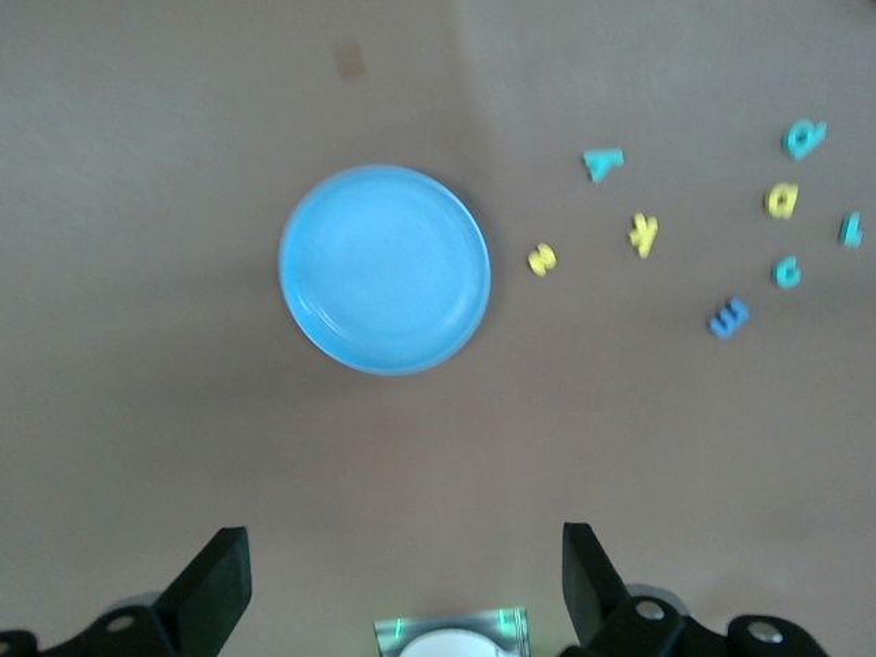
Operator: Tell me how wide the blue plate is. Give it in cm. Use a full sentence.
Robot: The blue plate is approximately 19.8 centimeters in width.
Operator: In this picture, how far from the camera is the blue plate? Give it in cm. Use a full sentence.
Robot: Looking through the camera, the blue plate is about 51.5 centimeters away.
